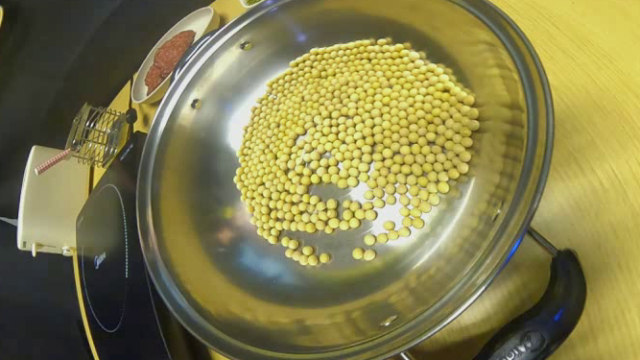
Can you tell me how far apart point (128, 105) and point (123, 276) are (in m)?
0.414

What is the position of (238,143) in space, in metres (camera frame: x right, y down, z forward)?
(-0.066, -0.035, 0.241)

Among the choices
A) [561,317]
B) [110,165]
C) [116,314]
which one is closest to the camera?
[561,317]

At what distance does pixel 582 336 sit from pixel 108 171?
0.502m

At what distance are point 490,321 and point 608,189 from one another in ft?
0.366

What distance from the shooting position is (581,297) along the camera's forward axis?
0.293 feet

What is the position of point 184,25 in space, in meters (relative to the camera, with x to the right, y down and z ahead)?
(-0.254, -0.334, 0.460)

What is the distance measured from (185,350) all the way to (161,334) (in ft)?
0.089

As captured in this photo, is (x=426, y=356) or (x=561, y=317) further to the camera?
(x=426, y=356)

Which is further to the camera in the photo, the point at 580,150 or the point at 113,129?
the point at 113,129

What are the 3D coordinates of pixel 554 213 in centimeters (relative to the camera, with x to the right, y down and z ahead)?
(12.6, 1.5, 13.1)

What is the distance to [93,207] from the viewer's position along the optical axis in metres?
0.354

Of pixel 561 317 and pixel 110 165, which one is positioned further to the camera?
pixel 110 165

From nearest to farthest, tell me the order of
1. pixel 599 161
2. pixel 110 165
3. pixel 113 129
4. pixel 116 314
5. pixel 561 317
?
1. pixel 561 317
2. pixel 599 161
3. pixel 116 314
4. pixel 110 165
5. pixel 113 129

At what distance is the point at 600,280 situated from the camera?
0.340 ft

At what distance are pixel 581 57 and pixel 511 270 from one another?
7.14 inches

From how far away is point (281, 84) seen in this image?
23.3 centimetres

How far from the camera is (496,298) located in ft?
0.437

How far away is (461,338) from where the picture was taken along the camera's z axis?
13.5 cm

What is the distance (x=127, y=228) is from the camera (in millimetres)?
269

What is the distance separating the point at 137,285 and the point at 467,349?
27.6cm

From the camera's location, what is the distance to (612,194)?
11.3 cm

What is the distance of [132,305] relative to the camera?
23.4 cm
